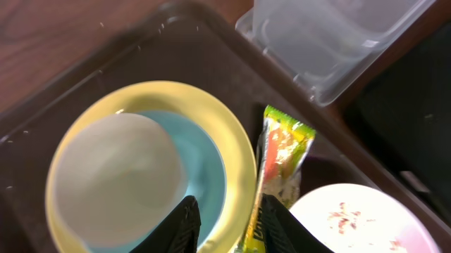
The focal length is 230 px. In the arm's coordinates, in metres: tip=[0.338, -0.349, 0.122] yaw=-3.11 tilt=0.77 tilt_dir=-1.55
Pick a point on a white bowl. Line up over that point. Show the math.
White bowl: pixel (359, 221)
Going straight down, the gripper lands at: (224, 204)
Error right in the image ≈ 0.117 m
Error up in the image ≈ -0.014 m
Image right, in the arm's axes = (cos(yaw), sin(yaw)) = (cos(-3.11), sin(-3.11)) = (-1.000, -0.032)
Image up, in the arm's axes = (-sin(yaw), cos(yaw)) = (0.032, -1.000)
Move = error right · image right + error up · image up = 0.117 · (-1.000, -0.032) + (-0.014) · (0.032, -1.000) = (-0.117, 0.010) m
Goal = tip + move = (0.338, -0.349) + (-0.117, 0.010) = (0.221, -0.339) m
Distance to move = √((-0.117)² + 0.010²) = 0.117 m
Lined up to begin with (within 0.02 m)? 0.117 ≥ 0.02, so no
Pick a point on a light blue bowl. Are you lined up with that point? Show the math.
Light blue bowl: pixel (204, 165)
Going straight down, the gripper lands at: (224, 204)
Error right in the image ≈ -0.017 m
Error up in the image ≈ 0.033 m
Image right, in the arm's axes = (cos(yaw), sin(yaw)) = (cos(-3.11), sin(-3.11)) = (-1.000, -0.032)
Image up, in the arm's axes = (-sin(yaw), cos(yaw)) = (0.032, -1.000)
Move = error right · image right + error up · image up = -0.017 · (-1.000, -0.032) + 0.033 · (0.032, -1.000) = (0.018, -0.032) m
Goal = tip + move = (0.338, -0.349) + (0.018, -0.032) = (0.356, -0.381) m
Distance to move = √(0.018² + (-0.032)²) = 0.037 m
Lined up (within 0.02 m)? 0.037 ≥ 0.02, so no
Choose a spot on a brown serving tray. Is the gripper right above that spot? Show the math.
Brown serving tray: pixel (134, 57)
Going straight down, the gripper lands at: (224, 204)
Error right in the image ≈ -0.104 m
Error up in the image ≈ 0.157 m
Image right, in the arm's axes = (cos(yaw), sin(yaw)) = (cos(-3.11), sin(-3.11)) = (-1.000, -0.032)
Image up, in the arm's axes = (-sin(yaw), cos(yaw)) = (0.032, -1.000)
Move = error right · image right + error up · image up = -0.104 · (-1.000, -0.032) + 0.157 · (0.032, -1.000) = (0.109, -0.154) m
Goal = tip + move = (0.338, -0.349) + (0.109, -0.154) = (0.447, -0.503) m
Distance to move = √(0.109² + (-0.154)²) = 0.189 m
Lined up (within 0.02 m)? 0.189 ≥ 0.02, so no
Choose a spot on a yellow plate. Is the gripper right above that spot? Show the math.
Yellow plate: pixel (225, 126)
Going straight down, the gripper lands at: (224, 204)
Error right in the image ≈ 0.000 m
Error up in the image ≈ 0.071 m
Image right, in the arm's axes = (cos(yaw), sin(yaw)) = (cos(-3.11), sin(-3.11)) = (-1.000, -0.032)
Image up, in the arm's axes = (-sin(yaw), cos(yaw)) = (0.032, -1.000)
Move = error right · image right + error up · image up = 0.000 · (-1.000, -0.032) + 0.071 · (0.032, -1.000) = (0.002, -0.071) m
Goal = tip + move = (0.338, -0.349) + (0.002, -0.071) = (0.340, -0.420) m
Distance to move = √(0.002² + (-0.071)²) = 0.071 m
Lined up (within 0.02 m)? 0.071 ≥ 0.02, so no
